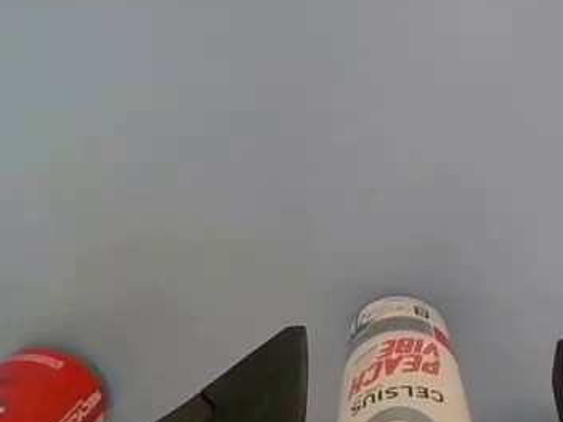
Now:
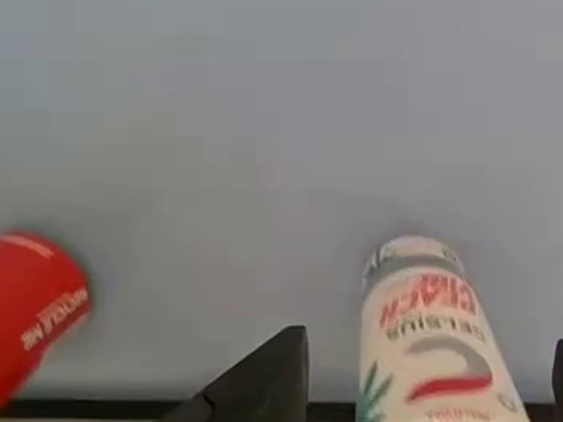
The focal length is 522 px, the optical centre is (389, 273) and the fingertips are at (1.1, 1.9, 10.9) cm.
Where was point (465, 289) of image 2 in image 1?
[433, 348]
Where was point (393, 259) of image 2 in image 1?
[368, 325]
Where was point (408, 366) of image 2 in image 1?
out of view
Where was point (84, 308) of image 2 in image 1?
[98, 410]
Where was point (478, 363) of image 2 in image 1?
out of view
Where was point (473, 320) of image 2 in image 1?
[434, 381]
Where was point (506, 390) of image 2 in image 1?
out of view
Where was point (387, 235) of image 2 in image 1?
[368, 298]
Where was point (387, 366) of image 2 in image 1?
out of view
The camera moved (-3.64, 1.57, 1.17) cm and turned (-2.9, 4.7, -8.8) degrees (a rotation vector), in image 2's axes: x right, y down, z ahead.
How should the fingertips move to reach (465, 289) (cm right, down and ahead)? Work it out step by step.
Match in image 1: (433, 348)
Lens distortion: small
Without the rotation = (433, 348) rotated by (2.9, -4.7, 8.8) degrees = (380, 324)
Shift in x = 380 - 465 = -85 px
Pixels from centre = 380 - 389 = -9 px
Depth = (focal length × move right - pixels from centre × move ahead) / shift = (522 × (-3.64) - (-9) × 1.17) / (-85) = (-1900.08 - (-10.53)) / (-85) = -1889.55 / (-85) = 22.2 cm
Right of the camera = (x - centre x) × depth / focal length = (465 - 389) × 22.2 / 522 = 3.2 cm
Down from the camera = (y - centre y) × depth / focal length = (289 - 273) × 22.2 / 522 = 0.7 cm
Offset = (right, down, depth) - fingertips = (3.2, 0.7, 22.2) - (1.1, 1.9, 10.9) = (2.1, -1.2, 11.3) cm
Between the fingers? no
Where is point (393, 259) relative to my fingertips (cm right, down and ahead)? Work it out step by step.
Match in image 1: (368, 325)
Lens distortion: small
Without the rotation = (368, 325) rotated by (2.9, -4.7, 8.8) degrees = (319, 292)
Shift in x = 319 - 393 = -74 px
Pixels from centre = 319 - 389 = -70 px
Depth = (focal length × move right - pixels from centre × move ahead) / shift = (522 × (-3.64) - (-70) × 1.17) / (-74) = (-1900.08 - (-81.9)) / (-74) = -1818.18 / (-74) = 24.6 cm
Right of the camera = (x - centre x) × depth / focal length = (393 - 389) × 24.6 / 522 = 0.2 cm
Down from the camera = (y - centre y) × depth / focal length = (259 - 273) × 24.6 / 522 = -0.7 cm
Offset = (right, down, depth) - fingertips = (0.2, -0.7, 24.6) - (1.1, 1.9, 10.9) = (-0.9, -2.6, 13.7) cm
Between the fingers? no
